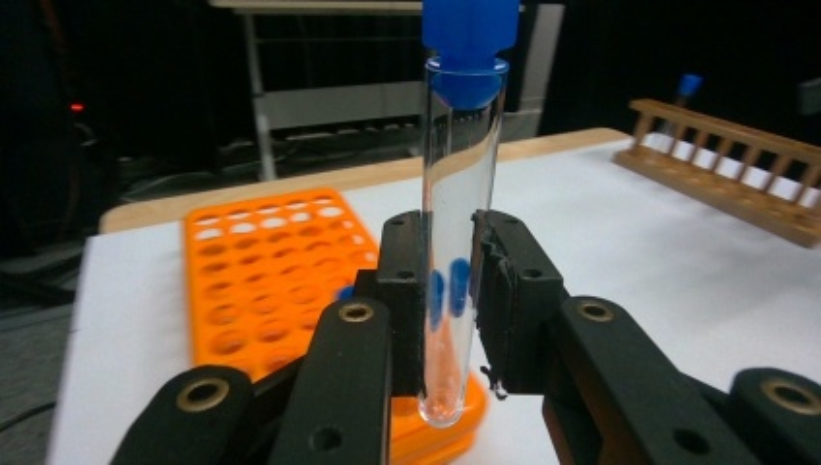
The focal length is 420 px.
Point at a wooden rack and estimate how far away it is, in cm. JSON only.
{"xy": [713, 167], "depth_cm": 52.9}
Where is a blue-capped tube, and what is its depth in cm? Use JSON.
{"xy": [469, 26], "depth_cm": 5.6}
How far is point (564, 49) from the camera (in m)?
1.470
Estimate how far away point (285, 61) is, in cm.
178.0
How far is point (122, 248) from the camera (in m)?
0.361
